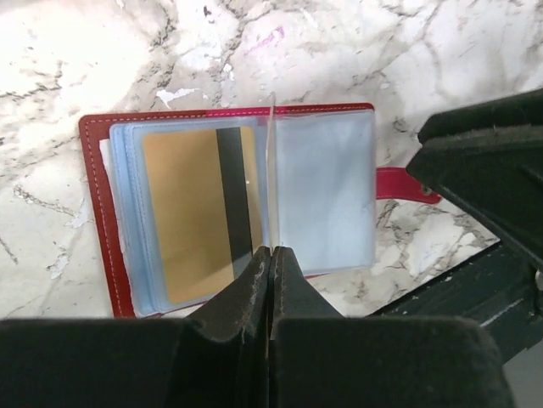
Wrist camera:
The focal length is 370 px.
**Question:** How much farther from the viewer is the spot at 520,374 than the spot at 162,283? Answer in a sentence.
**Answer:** From the camera, the spot at 520,374 is more distant than the spot at 162,283 by 0.160 m.

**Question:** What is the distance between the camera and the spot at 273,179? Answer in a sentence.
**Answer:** The camera sees the spot at 273,179 at a depth of 0.202 m.

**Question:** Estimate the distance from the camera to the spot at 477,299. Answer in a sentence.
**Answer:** From the lens, the spot at 477,299 is about 0.303 m away.

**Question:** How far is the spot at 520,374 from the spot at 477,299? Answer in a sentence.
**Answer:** The distance from the spot at 520,374 to the spot at 477,299 is 0.122 m.

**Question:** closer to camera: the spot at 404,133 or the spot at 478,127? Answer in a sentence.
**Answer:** The nearer to the camera, of the spot at 404,133 and the spot at 478,127, is the spot at 478,127.

